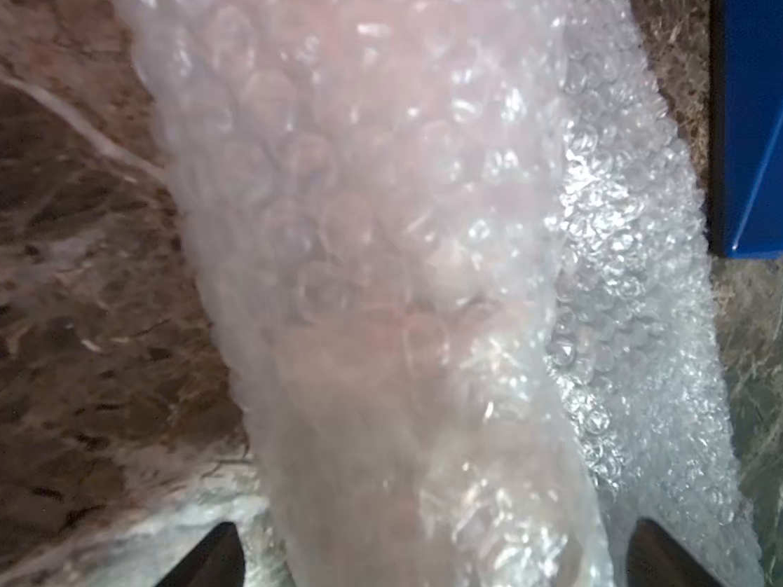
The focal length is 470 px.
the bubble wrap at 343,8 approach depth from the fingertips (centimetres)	2.6
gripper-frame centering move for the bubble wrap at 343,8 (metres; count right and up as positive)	(-0.015, 0.090)
